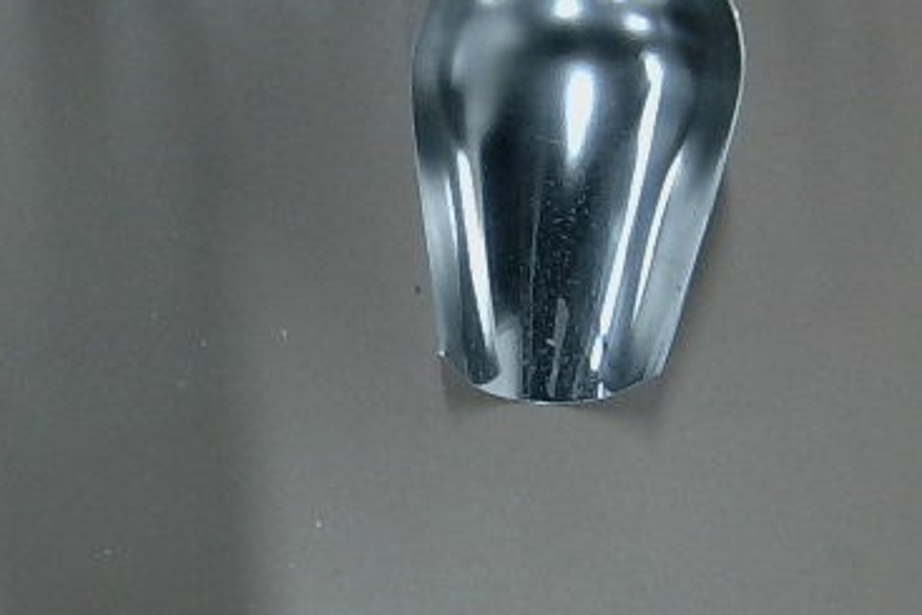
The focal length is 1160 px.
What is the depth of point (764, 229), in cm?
37.0
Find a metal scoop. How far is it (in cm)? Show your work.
Pixel: (579, 53)
Opposite edges: (413, 92), (739, 92)
Size in pixels = 739 - 413 = 326 px
Actual size ~ 9.4 cm
Depth = focal length * actual size / size in pixels = 1160 * 9.4 / 326 = 33.4 cm
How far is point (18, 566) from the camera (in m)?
0.384
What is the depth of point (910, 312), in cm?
36.7
